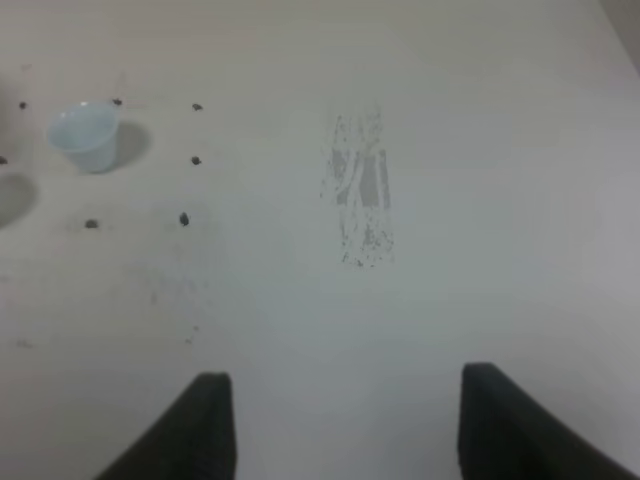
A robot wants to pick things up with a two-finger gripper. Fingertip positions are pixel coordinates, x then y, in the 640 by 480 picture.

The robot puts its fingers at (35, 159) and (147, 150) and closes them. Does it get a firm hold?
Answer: Yes

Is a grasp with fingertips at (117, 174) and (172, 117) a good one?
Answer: No

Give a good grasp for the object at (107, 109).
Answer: [[44, 167], [140, 135]]

